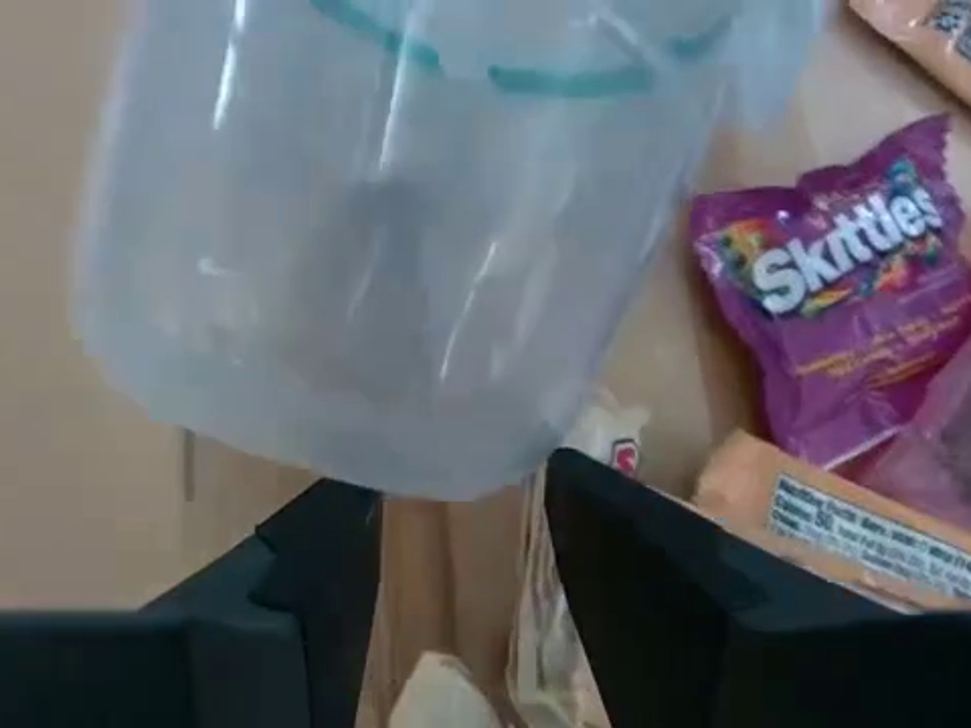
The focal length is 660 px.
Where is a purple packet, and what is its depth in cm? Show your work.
Location: (836, 265)
Opposite edges: (817, 171), (904, 423)
Size in pixels = √((904 − 817)² + (423 − 171)²) = 267 px
True size ≈ 6.6 cm
Distance from the camera = focal length × true size / size in pixels = 660 × 6.6 / 267 = 16.3 cm
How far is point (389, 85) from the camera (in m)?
0.157
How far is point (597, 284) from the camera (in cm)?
15.8
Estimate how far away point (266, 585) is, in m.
0.062
